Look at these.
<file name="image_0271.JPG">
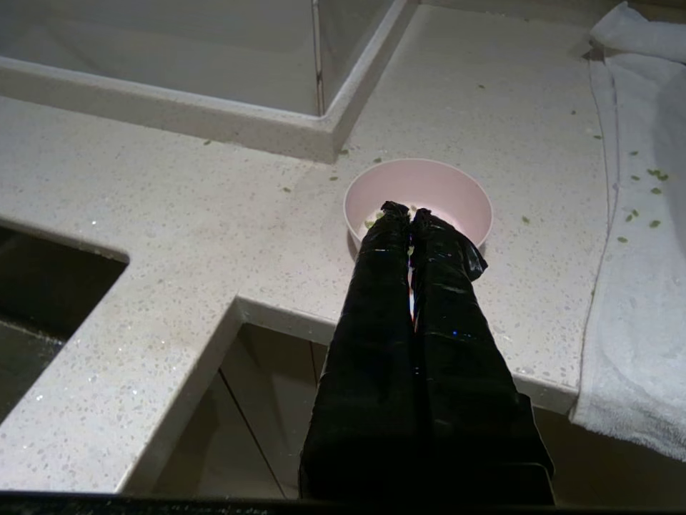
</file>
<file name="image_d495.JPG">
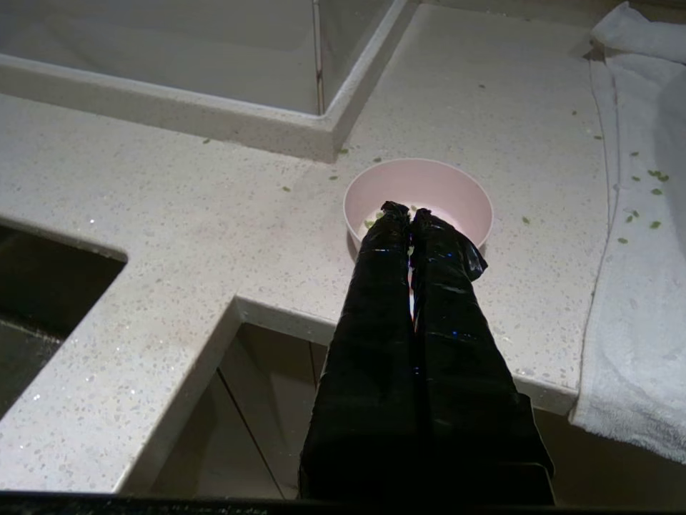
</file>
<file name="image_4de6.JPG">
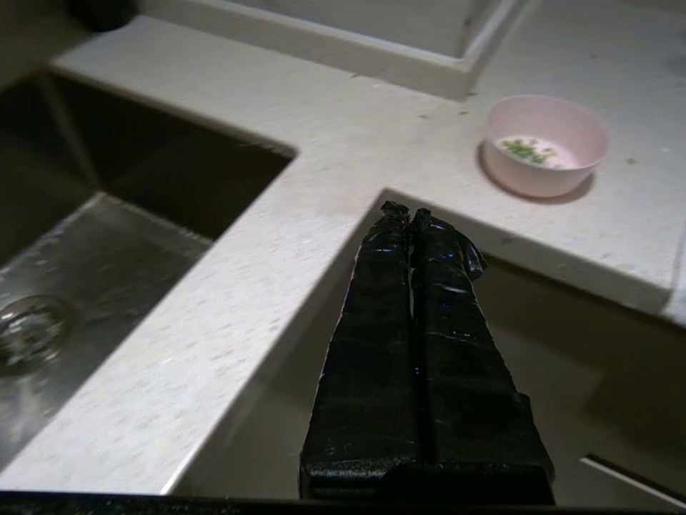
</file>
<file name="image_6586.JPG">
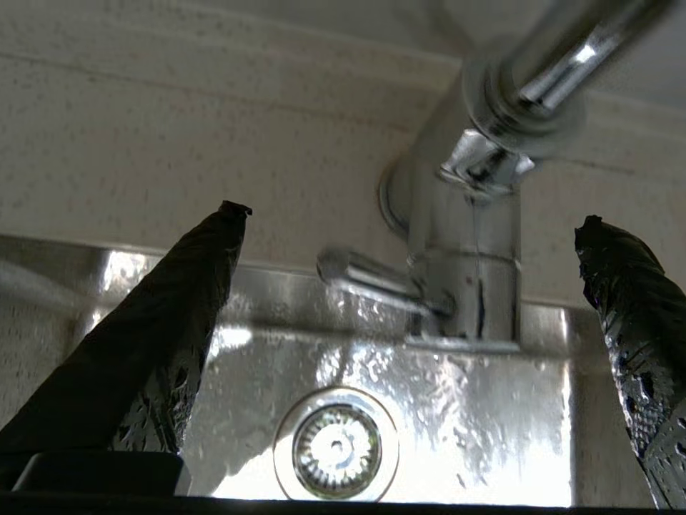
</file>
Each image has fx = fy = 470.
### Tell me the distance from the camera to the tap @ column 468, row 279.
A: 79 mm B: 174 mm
B: 174 mm

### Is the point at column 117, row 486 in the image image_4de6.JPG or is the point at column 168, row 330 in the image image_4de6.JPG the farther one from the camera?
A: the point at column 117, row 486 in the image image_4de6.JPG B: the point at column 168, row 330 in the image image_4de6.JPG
B: the point at column 168, row 330 in the image image_4de6.JPG

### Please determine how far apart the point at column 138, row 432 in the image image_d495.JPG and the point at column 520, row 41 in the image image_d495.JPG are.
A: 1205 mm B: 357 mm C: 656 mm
C: 656 mm

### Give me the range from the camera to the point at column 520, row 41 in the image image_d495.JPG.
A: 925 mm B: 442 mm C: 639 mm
C: 639 mm

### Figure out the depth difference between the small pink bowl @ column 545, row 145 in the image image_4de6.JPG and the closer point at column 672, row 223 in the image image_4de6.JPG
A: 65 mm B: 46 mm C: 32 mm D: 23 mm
A: 65 mm

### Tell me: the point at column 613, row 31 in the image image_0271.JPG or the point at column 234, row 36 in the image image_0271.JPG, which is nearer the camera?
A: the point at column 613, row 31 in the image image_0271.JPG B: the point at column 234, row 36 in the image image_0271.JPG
B: the point at column 234, row 36 in the image image_0271.JPG

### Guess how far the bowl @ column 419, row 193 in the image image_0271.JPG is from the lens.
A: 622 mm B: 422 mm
B: 422 mm

